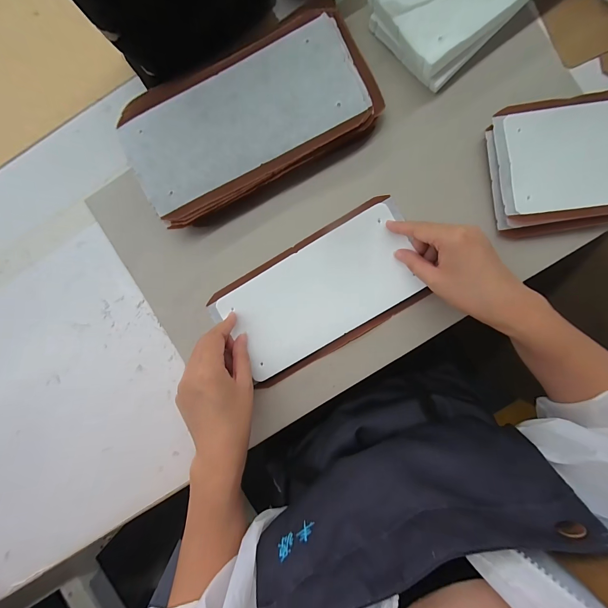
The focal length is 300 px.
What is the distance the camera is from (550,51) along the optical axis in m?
0.317

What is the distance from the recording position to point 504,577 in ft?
0.545

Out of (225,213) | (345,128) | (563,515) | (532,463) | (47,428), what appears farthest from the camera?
(47,428)

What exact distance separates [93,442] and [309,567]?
0.314 m

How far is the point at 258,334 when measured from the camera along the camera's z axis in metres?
0.354

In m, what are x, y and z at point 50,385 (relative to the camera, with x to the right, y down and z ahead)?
(-0.314, 0.101, 0.381)

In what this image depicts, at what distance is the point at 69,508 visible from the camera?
0.386m

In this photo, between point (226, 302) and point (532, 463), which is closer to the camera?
point (532, 463)

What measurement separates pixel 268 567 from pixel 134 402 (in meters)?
0.239

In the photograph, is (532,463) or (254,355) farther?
(254,355)

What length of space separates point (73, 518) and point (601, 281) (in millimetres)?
736

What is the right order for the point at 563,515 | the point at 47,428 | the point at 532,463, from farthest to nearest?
the point at 47,428, the point at 532,463, the point at 563,515

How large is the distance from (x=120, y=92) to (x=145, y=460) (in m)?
0.445

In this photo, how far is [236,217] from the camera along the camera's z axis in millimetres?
357

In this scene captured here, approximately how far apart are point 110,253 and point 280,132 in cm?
24.9

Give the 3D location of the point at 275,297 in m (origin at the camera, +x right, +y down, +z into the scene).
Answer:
(-0.033, -0.008, 0.356)

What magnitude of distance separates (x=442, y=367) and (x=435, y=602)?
1.269 ft

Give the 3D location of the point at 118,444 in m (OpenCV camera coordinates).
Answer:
(-0.229, 0.174, 0.379)

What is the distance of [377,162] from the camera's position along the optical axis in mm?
353

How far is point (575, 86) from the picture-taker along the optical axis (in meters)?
0.315

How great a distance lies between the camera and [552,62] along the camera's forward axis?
0.317 meters

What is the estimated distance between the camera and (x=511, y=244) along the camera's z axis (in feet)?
1.081

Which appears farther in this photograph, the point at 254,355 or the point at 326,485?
the point at 254,355
